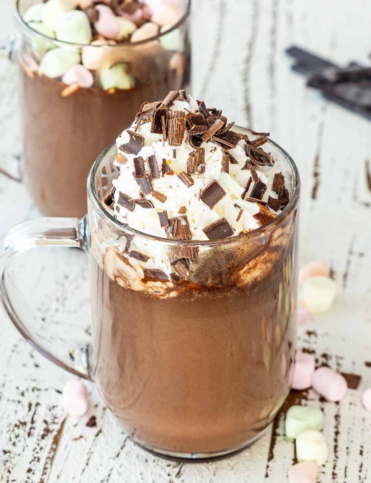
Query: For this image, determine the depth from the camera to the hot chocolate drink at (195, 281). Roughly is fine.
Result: 43 cm
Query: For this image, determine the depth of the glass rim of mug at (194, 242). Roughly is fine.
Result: 41 cm
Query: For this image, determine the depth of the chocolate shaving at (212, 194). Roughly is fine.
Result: 43 cm
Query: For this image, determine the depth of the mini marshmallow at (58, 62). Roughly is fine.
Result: 55 cm
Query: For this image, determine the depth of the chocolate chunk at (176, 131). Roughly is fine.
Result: 44 cm
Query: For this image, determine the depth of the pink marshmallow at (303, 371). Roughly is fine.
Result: 53 cm
